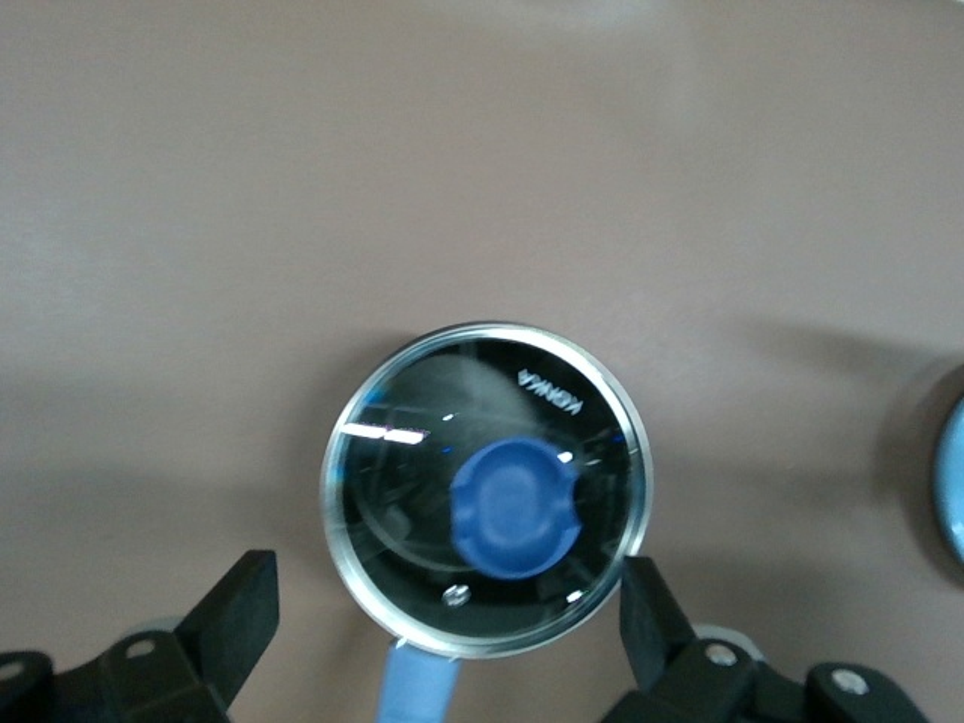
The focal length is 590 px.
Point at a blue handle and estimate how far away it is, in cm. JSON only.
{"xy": [414, 695], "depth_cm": 29.9}
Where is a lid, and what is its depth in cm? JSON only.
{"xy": [485, 511], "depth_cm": 25.5}
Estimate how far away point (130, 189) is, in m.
0.35
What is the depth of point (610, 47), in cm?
41.0
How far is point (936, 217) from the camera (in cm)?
46.2
